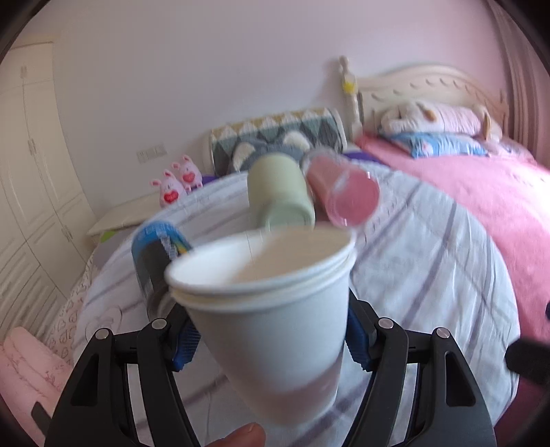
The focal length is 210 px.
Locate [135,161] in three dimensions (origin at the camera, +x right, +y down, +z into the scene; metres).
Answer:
(-0.979, -0.470, 1.269)

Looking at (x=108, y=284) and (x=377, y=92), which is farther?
(x=377, y=92)

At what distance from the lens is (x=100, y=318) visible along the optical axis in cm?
16.7

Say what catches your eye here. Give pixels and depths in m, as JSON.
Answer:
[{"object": "white paper cup", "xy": [275, 320], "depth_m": 0.059}, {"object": "striped quilt", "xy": [430, 268], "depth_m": 0.146}, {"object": "blue-and-black can", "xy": [155, 258], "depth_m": 0.145}]

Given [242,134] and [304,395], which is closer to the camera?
[304,395]

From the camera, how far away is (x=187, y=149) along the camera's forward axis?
1.234m

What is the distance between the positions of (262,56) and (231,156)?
633 mm

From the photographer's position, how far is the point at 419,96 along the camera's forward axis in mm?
897

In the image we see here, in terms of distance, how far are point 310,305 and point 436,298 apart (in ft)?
0.443

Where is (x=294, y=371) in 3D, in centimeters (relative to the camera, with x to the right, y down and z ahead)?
(0.9, 5.5, 6.6)

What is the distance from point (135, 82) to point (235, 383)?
1.610 m

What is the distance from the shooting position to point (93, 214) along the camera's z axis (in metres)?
1.504

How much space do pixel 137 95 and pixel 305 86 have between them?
42.70 inches

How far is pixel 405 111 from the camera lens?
844mm

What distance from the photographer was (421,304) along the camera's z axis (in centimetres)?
12.2

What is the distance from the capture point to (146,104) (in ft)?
3.436

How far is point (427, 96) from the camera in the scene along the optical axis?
88.0 cm

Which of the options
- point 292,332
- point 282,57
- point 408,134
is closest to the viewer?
point 292,332
